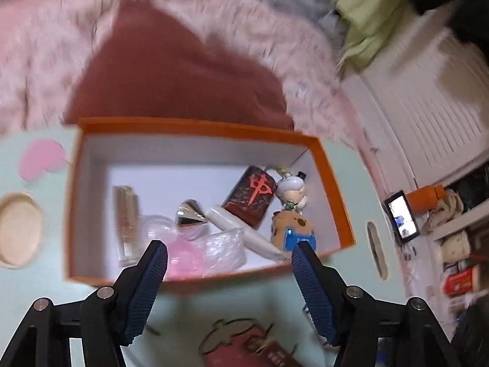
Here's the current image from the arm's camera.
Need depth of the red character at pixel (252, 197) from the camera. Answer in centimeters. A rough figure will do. 23 cm.
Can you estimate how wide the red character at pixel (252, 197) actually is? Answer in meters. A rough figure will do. 0.04 m.
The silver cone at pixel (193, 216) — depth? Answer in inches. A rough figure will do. 8 in.
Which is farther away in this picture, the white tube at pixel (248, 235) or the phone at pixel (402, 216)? The phone.
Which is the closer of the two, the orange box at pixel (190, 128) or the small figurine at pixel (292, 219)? The orange box.
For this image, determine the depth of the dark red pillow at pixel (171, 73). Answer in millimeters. 258 mm.
